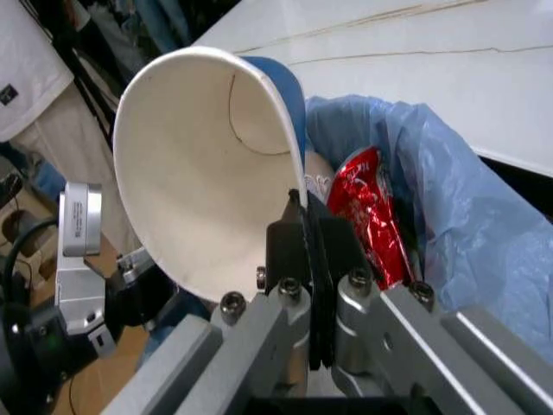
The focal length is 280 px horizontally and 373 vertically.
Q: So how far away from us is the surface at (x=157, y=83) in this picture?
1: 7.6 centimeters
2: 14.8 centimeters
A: 2
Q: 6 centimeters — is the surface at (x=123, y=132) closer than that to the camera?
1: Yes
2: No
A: 2
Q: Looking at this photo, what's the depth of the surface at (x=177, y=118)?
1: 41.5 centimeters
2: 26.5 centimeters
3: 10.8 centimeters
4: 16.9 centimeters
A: 4
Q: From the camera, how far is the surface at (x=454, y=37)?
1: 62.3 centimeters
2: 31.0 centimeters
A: 2
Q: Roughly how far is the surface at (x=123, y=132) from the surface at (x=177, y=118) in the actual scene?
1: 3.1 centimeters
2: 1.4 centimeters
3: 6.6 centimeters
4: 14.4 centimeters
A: 1
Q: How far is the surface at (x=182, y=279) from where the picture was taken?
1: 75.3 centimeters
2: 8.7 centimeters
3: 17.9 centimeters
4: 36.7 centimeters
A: 3
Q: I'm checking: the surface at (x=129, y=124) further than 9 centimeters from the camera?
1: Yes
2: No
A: 1
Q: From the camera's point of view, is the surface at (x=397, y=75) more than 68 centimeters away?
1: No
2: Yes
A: 1
